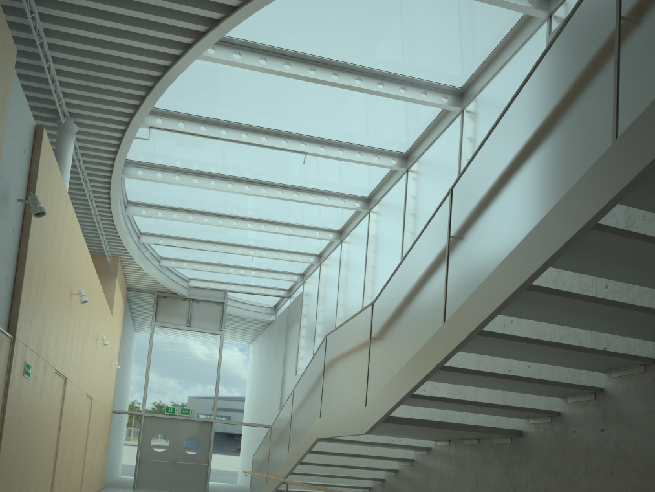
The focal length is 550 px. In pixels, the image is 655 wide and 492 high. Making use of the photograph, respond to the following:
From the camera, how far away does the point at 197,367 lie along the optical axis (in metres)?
15.8

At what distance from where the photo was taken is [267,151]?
9644 mm

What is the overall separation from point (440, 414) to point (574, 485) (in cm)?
251

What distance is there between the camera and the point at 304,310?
1510cm

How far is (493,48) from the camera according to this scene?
7360mm

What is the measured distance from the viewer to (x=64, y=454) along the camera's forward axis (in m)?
7.81

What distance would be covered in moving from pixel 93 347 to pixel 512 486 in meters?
8.02

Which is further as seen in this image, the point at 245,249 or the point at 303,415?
the point at 245,249

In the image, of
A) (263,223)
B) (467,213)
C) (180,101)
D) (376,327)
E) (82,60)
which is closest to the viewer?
(467,213)

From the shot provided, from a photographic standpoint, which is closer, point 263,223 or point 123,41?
point 123,41

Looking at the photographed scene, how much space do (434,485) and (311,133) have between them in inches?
217

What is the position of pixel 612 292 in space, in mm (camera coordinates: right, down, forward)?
(2271, 366, 4475)

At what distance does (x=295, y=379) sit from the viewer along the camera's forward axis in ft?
47.8

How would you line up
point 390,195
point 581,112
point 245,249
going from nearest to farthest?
1. point 581,112
2. point 390,195
3. point 245,249

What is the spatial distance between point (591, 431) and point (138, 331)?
13.7 metres

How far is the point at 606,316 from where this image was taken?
3459mm

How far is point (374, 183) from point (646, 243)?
25.8 feet

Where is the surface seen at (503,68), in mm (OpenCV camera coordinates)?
(2043, -1954, 7266)

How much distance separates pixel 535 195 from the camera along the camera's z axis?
3.14 metres

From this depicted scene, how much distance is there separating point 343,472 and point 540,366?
5.64 metres

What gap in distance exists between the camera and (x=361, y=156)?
946 cm

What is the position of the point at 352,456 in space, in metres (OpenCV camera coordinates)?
(0.33, 2.67, 6.77)

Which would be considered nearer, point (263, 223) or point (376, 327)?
point (376, 327)
